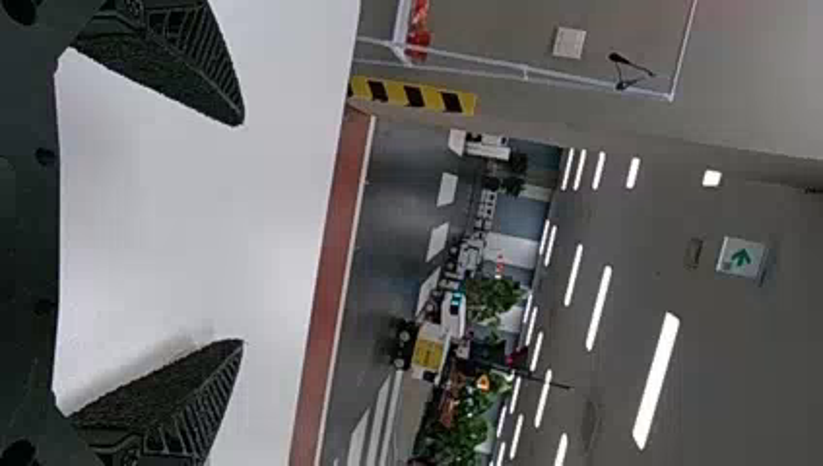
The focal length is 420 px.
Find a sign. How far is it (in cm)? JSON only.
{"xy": [742, 259], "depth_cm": 259.4}
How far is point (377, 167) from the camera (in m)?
3.449
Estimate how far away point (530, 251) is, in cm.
1336.5
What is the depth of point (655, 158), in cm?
238.0
